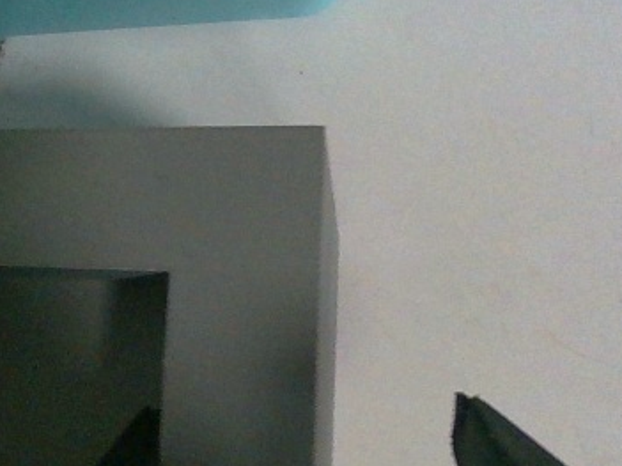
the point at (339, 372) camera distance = 17 centimeters
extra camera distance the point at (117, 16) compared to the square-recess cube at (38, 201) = 8 centimeters
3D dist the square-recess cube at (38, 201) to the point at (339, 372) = 9 centimeters
